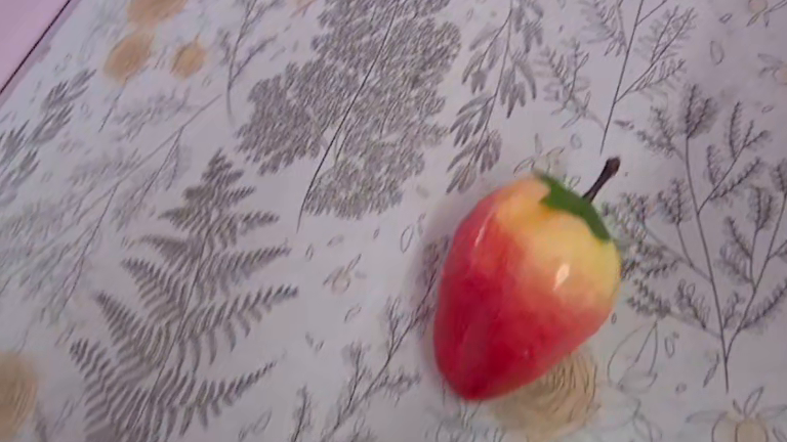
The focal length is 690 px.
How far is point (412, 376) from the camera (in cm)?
26.3
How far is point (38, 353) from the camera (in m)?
0.307
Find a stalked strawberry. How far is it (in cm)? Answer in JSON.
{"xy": [529, 283], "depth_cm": 21.8}
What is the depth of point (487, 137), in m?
0.301
